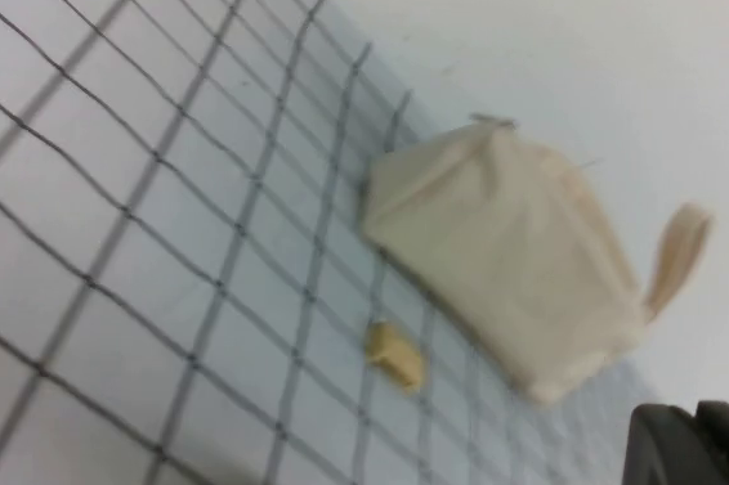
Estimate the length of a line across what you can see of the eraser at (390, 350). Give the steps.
Physical size ≈ 4.1 cm
Edge pixels: (367, 332), (424, 376)
Size in pixels = √((424 - 367)² + (376 - 332)²) = 72 px
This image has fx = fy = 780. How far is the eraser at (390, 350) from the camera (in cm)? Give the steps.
Depth = focal length × physical size / size in pixels = 780 × 4.1 / 72 = 44.4 cm
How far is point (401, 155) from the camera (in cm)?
47.4
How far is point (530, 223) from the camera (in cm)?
44.3
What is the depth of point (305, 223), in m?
0.413
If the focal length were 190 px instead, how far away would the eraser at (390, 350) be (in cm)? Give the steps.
Depth = focal length × physical size / size in pixels = 190 × 4.1 / 72 = 10.8 cm
